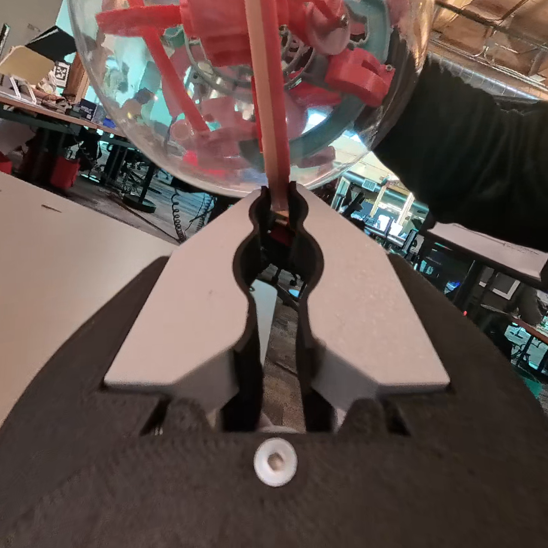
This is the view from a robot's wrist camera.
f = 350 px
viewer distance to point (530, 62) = 3524 mm.
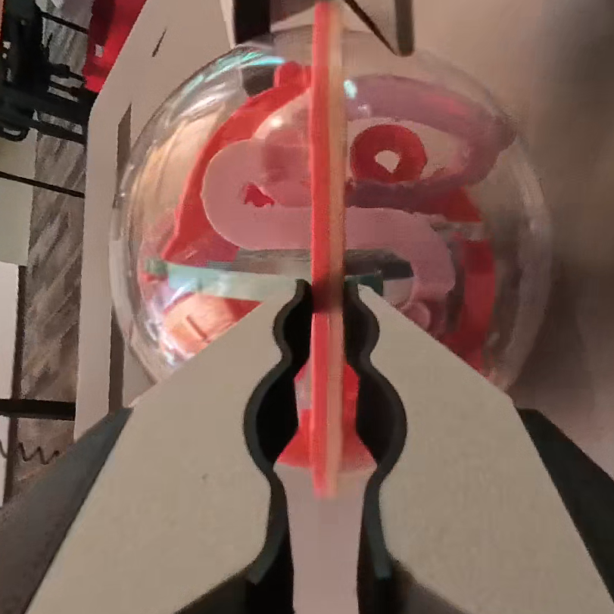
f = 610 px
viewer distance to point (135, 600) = 65 mm.
